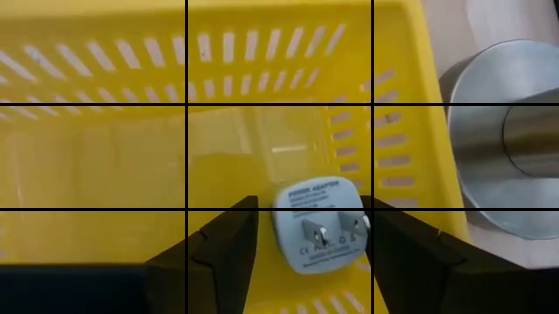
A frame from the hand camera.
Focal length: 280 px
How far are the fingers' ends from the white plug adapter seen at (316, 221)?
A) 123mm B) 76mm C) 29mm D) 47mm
C
